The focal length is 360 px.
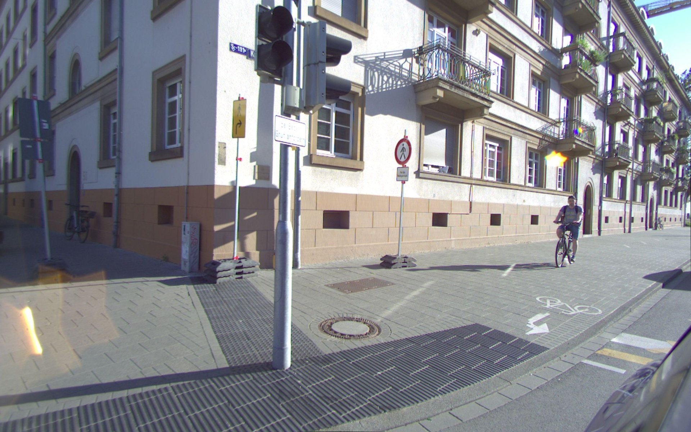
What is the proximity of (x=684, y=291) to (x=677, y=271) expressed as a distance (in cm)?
254

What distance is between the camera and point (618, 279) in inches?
294

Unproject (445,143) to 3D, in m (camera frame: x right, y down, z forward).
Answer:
(3.37, -2.14, 11.55)

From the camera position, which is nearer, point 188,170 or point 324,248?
point 188,170

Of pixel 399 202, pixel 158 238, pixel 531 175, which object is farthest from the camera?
pixel 531 175

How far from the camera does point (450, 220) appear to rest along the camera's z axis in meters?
11.5

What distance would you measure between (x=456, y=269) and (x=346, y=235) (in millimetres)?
2641

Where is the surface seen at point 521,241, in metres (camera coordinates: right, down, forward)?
(7.31, 1.16, 14.45)

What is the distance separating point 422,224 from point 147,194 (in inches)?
291

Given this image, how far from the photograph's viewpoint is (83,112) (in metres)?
12.0

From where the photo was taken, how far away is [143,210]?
8.73m

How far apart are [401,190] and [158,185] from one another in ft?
20.1

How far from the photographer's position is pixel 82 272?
6.42 meters

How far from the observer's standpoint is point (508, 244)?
13272 millimetres

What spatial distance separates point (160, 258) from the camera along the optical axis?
7.92 meters

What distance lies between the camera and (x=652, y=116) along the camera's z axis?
28750 millimetres

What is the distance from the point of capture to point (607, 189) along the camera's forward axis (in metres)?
23.5

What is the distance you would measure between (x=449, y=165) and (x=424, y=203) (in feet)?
6.10

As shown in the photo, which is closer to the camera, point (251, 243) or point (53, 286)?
point (53, 286)

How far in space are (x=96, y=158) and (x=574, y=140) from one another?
63.5ft

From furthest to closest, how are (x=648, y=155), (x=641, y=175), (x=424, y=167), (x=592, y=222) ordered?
(x=648, y=155)
(x=641, y=175)
(x=592, y=222)
(x=424, y=167)

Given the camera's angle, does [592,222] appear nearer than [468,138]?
No

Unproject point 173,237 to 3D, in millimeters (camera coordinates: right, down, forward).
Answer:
(-3600, 526, 7685)
